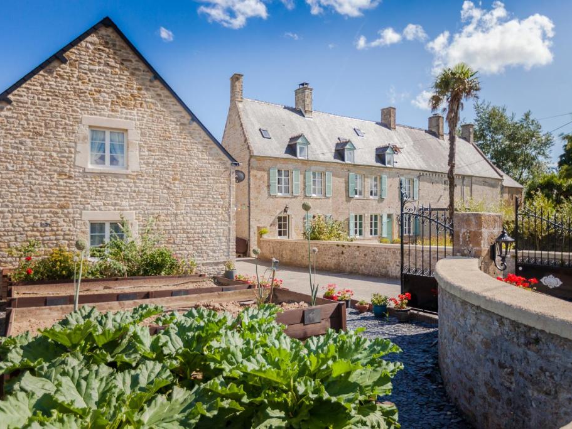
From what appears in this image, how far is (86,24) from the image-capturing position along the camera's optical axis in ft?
37.0

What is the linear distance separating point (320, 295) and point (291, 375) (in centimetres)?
702

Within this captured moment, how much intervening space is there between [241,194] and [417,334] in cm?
1501

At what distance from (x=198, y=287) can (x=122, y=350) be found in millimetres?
5146

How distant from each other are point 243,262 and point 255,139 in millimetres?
6550

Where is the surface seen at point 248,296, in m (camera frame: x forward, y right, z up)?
(7.28, -0.64, -1.40)

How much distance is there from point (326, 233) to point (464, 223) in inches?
430

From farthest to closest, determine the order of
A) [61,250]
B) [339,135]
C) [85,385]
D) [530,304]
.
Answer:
[339,135] > [61,250] > [530,304] > [85,385]

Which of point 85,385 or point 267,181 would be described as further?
point 267,181

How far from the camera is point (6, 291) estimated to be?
9.72 metres

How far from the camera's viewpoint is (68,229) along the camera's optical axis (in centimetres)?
1104

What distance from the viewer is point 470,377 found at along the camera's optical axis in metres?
3.89

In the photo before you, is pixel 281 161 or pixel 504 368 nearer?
pixel 504 368

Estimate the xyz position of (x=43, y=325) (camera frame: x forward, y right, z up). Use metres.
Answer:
(5.41, -3.04, -1.38)

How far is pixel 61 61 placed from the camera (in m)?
11.0

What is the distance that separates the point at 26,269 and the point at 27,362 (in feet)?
27.5

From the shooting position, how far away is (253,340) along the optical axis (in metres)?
2.77

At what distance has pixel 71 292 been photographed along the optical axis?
8.43 metres

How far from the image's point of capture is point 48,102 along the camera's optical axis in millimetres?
10832

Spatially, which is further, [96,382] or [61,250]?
[61,250]

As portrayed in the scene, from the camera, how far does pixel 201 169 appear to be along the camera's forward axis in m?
12.8

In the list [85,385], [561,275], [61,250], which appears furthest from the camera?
[61,250]

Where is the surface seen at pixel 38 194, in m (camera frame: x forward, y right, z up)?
(10.74, -6.14, 0.50)
